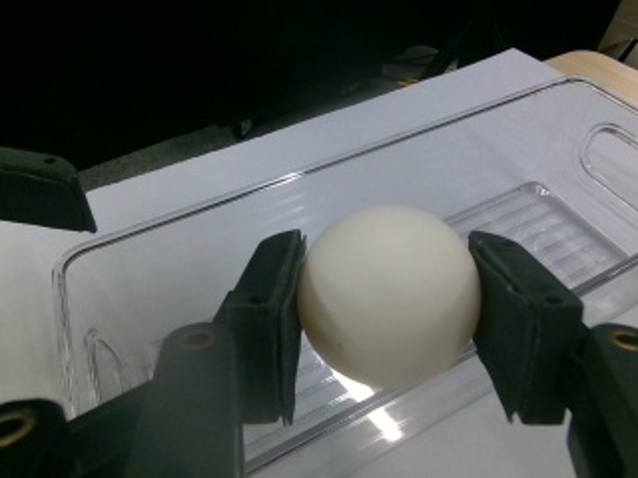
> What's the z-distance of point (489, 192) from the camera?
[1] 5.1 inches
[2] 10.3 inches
2
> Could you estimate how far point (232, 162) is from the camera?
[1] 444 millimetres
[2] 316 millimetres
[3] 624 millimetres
2
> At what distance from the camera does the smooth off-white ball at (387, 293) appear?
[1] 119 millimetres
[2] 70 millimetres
2
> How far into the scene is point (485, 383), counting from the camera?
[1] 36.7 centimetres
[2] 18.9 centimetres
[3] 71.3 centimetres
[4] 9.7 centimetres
2
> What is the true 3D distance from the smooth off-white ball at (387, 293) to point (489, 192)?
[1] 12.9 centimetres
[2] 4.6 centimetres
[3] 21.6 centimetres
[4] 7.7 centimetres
3
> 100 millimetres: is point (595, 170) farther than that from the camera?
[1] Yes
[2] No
1
